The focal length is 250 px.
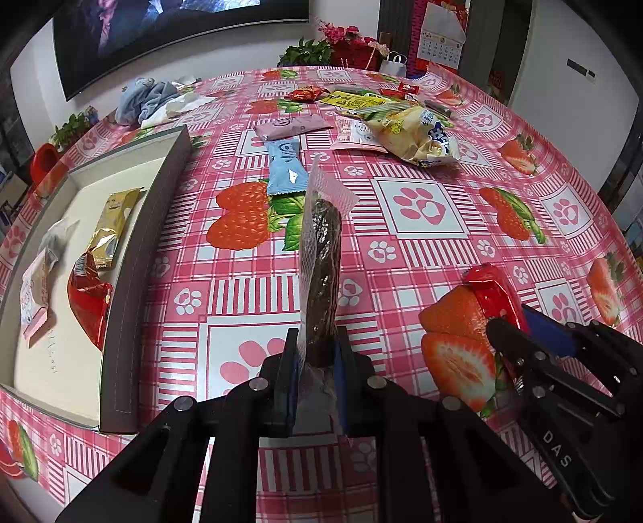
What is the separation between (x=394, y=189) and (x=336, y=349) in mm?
156

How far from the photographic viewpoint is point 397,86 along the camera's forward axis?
42.0 centimetres

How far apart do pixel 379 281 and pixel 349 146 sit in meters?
0.15

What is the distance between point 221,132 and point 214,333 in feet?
0.84

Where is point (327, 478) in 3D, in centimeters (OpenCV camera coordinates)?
(0.5, 9.7, 8.9)

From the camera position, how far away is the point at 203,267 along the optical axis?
15.2 centimetres

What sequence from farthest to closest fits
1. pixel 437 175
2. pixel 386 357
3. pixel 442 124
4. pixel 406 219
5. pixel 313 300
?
pixel 442 124 > pixel 437 175 > pixel 406 219 > pixel 386 357 > pixel 313 300

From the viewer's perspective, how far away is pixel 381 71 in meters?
1.14

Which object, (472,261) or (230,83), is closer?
(472,261)

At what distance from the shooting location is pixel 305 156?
224 mm

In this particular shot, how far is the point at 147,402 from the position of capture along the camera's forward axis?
0.10 m

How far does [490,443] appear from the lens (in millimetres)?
41

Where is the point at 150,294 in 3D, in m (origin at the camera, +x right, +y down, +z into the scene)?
(-0.111, 0.013, 0.139)

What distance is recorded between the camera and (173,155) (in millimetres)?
183

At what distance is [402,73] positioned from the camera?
1098mm

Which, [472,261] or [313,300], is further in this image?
[472,261]

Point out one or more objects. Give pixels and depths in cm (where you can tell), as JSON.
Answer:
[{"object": "yellow bag", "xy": [410, 133], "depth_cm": 19.7}, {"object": "grey-sided box", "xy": [148, 258], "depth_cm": 14.4}, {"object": "clear-wrapped dark meat stick", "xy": [323, 273]}, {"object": "pale blue packet", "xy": [283, 168], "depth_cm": 18.9}, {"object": "table", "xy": [443, 248], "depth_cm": 16.6}]

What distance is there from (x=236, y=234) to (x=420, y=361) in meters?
0.14
